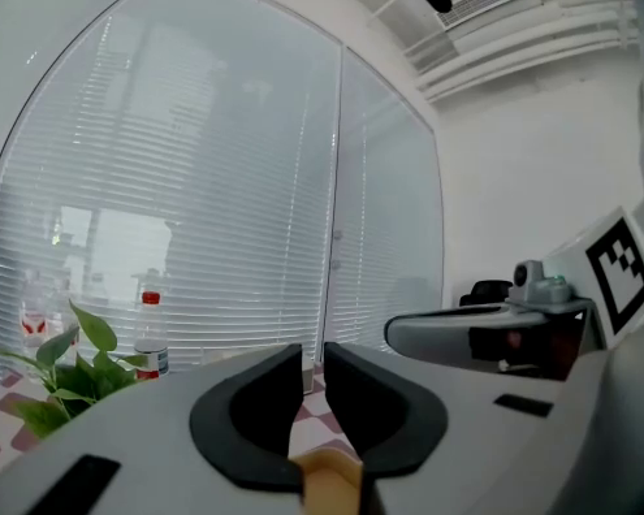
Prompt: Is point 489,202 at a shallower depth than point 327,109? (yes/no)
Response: No.

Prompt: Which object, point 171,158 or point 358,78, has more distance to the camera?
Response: Point 358,78 lies farther out.

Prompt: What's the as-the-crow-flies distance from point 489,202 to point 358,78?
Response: It's about 134.9 cm.

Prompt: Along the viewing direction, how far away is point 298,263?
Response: About 63.4 cm.

